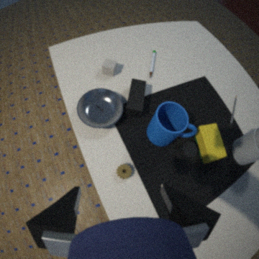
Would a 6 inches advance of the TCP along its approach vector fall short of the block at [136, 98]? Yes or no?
Yes.
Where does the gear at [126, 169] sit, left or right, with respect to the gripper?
right
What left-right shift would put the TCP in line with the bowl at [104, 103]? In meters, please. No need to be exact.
left by 0.02
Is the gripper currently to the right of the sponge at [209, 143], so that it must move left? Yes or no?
No.
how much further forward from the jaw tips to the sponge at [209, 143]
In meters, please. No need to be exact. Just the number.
0.20
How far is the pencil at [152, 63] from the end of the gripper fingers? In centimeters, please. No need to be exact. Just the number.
44
